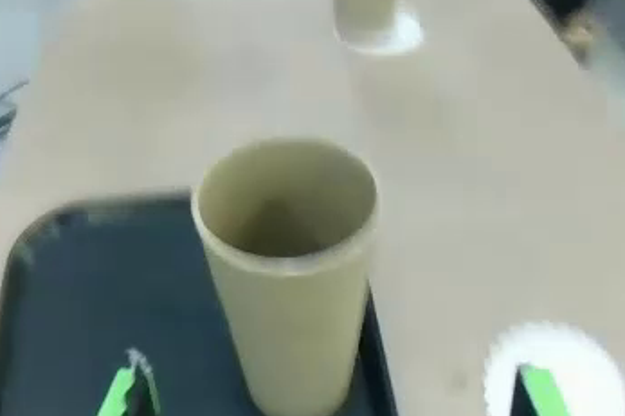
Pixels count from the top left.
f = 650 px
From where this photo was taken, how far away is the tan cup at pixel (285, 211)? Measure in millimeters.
340

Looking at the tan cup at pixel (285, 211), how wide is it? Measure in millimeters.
72

